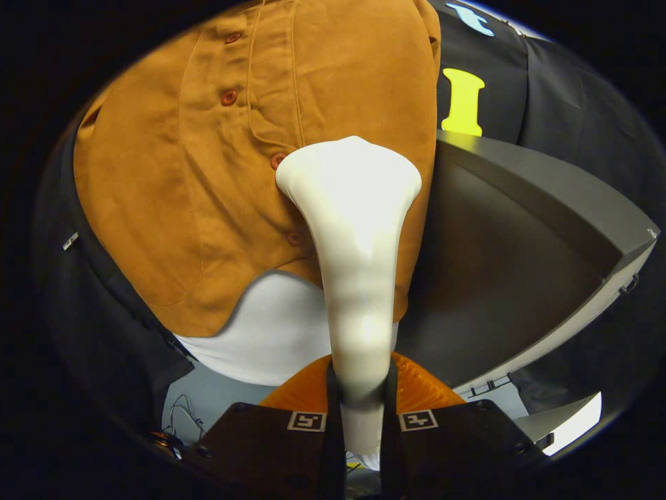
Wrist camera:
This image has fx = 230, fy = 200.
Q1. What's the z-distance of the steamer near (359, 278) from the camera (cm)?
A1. 10.5cm.

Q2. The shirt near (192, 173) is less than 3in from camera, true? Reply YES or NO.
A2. NO.

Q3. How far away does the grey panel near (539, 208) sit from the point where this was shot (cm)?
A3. 7.0cm.

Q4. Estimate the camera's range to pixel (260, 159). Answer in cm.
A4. 15.4cm.

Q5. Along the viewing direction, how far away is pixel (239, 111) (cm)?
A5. 12.8cm.

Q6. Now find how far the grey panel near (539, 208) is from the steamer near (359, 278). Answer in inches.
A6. 3.8in.

